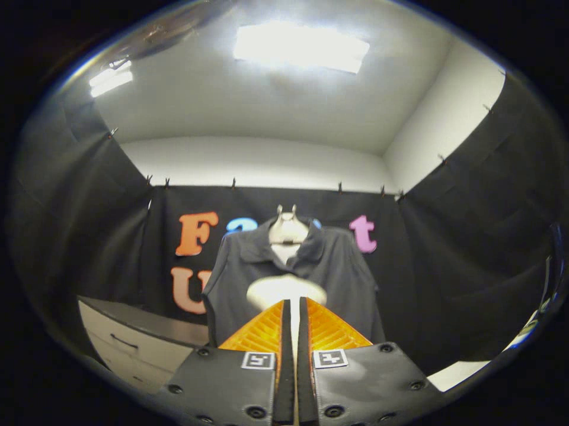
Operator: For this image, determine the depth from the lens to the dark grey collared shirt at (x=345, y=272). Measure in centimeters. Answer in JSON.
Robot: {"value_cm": 50.9}
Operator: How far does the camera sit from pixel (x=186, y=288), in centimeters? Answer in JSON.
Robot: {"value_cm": 104.8}
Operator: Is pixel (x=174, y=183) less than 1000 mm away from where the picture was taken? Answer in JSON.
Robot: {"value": false}
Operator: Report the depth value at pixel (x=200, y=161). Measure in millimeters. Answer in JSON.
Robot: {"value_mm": 2245}
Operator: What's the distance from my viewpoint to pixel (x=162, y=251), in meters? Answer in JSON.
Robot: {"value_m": 1.177}
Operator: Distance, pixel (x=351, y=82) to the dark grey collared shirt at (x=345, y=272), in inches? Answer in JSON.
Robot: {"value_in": 88.1}
